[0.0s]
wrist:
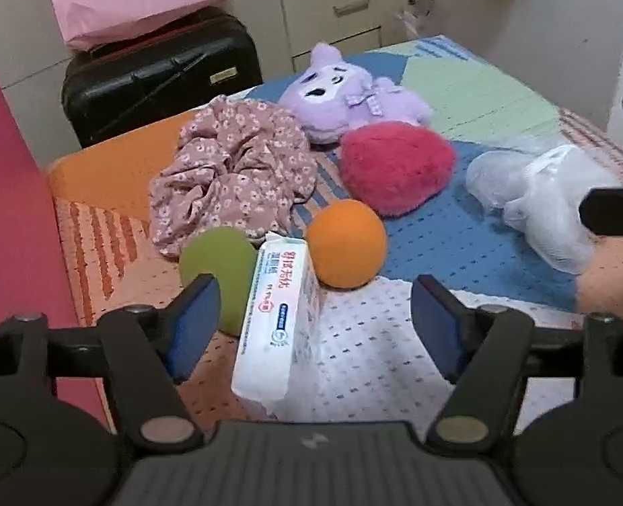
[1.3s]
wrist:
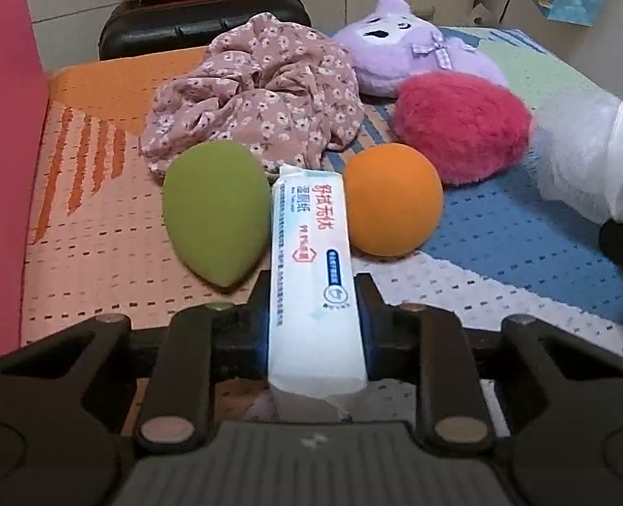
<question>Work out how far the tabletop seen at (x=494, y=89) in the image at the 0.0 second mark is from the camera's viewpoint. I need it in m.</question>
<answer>0.363</answer>
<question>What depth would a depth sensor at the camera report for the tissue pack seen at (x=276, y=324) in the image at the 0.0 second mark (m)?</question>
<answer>0.197</answer>
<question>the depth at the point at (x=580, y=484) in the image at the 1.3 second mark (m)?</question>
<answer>0.051</answer>
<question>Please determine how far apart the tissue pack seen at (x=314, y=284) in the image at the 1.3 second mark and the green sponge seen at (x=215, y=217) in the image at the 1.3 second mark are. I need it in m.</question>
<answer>0.056</answer>
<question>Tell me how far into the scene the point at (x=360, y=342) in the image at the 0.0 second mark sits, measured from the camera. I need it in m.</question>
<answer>0.235</answer>
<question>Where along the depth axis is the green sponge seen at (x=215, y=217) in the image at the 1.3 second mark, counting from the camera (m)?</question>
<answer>0.167</answer>
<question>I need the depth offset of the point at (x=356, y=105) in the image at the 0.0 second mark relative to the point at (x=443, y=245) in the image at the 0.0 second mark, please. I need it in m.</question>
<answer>0.044</answer>
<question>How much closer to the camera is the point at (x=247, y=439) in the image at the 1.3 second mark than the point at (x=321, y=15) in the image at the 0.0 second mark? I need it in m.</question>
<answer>1.028</answer>
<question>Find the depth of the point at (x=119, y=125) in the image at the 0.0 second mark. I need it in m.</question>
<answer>0.794</answer>
